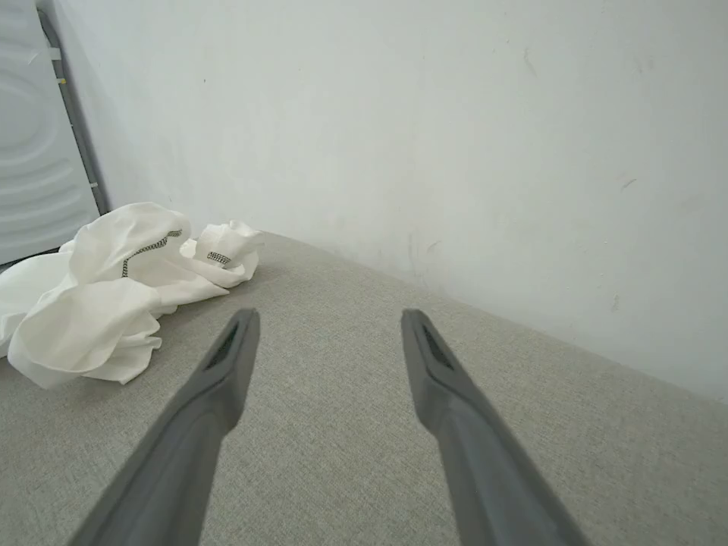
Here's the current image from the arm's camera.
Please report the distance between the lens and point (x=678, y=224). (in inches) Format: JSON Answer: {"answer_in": 13.9}
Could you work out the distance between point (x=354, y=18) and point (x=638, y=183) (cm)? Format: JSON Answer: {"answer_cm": 37.9}
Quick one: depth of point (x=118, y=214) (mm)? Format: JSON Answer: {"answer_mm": 320}
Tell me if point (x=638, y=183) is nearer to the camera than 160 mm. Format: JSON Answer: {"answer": false}
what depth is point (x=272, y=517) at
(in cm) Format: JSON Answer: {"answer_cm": 18.2}
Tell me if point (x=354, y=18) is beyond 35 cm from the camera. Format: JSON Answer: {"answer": true}
